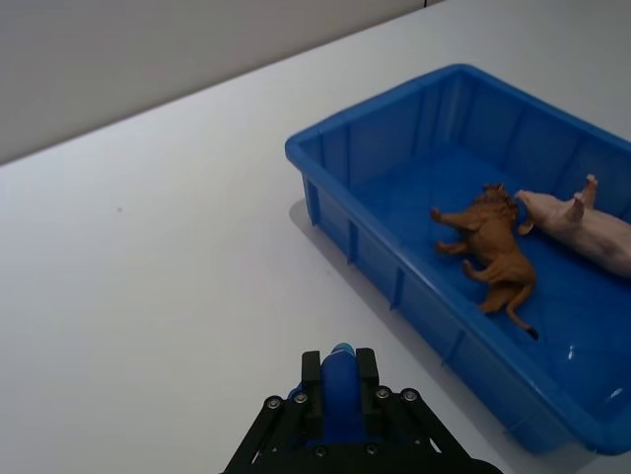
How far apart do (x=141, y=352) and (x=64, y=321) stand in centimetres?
6.4

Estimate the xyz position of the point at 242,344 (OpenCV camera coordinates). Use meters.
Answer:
(-0.048, 0.073, 0.251)

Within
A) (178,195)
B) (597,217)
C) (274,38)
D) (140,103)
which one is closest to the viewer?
(597,217)

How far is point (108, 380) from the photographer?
0.781ft

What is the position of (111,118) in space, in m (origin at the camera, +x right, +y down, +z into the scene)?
(-0.228, -0.125, 0.429)

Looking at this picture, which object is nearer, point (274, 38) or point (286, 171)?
point (286, 171)

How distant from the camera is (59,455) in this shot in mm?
212

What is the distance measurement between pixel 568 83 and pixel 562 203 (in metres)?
0.245

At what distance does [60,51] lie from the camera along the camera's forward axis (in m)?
0.365

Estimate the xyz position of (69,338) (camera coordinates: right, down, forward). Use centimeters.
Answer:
(-16.5, 7.1, 25.7)

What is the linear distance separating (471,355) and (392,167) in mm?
187

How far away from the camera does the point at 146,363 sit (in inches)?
9.61

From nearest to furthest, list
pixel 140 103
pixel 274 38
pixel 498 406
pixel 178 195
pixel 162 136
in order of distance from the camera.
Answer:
pixel 498 406
pixel 178 195
pixel 162 136
pixel 140 103
pixel 274 38

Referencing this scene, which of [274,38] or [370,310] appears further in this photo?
[274,38]

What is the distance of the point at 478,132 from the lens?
33.1 centimetres

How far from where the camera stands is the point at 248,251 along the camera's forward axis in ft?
0.978

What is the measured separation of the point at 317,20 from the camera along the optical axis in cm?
49.7

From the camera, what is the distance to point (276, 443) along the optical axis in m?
0.132

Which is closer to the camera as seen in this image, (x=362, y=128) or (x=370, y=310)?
(x=370, y=310)

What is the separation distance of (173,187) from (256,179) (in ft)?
0.248

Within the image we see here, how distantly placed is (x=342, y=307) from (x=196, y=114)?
0.285m

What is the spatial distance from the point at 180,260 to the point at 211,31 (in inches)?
11.05

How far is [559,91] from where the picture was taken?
1.379 feet
